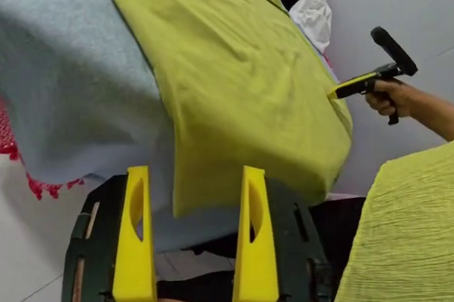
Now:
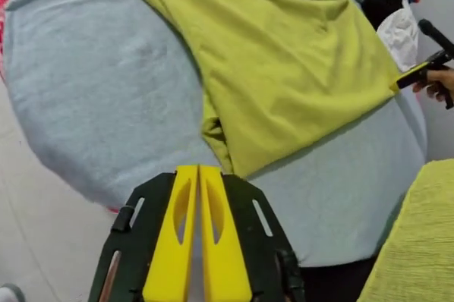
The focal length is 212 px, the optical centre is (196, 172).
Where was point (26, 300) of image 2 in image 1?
out of view
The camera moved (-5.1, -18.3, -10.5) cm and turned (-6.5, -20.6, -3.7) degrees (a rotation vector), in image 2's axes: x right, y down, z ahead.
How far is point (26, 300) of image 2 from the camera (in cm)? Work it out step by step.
Match in image 1: out of view, so can't triangulate
Depth ≈ 87.9 cm
